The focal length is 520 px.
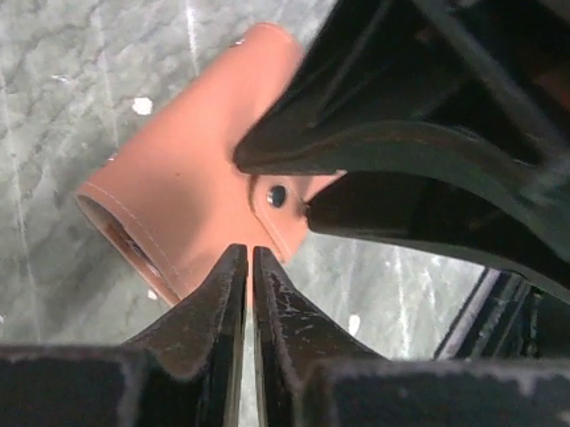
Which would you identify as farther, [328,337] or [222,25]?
[222,25]

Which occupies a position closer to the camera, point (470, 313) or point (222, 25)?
point (222, 25)

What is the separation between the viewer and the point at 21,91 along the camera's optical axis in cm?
15.2

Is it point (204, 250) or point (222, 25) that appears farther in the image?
point (222, 25)

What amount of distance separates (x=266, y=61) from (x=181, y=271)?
8.8cm

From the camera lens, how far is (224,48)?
210 millimetres

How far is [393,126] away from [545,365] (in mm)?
88

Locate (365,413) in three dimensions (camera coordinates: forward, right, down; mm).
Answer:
(36, 5, 14)

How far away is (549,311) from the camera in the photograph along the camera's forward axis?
1.370 ft

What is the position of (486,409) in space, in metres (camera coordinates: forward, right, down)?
(0.038, 0.014, 0.014)

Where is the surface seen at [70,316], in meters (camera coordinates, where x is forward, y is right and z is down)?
(0.165, -0.069, 0.033)

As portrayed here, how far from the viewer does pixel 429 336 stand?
334 millimetres

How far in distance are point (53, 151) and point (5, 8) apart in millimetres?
45

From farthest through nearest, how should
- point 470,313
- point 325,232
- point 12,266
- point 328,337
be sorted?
point 470,313, point 325,232, point 12,266, point 328,337

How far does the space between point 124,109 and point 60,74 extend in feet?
0.081

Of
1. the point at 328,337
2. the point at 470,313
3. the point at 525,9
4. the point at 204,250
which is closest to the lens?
the point at 328,337

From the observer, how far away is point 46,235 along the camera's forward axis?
0.158 meters

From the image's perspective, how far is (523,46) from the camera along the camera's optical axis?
0.376 feet

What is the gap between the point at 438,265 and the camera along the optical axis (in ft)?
1.121

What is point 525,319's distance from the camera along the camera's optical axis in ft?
1.374

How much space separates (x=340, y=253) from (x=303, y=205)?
66mm

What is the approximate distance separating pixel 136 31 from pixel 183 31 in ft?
0.067

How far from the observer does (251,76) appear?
194 millimetres
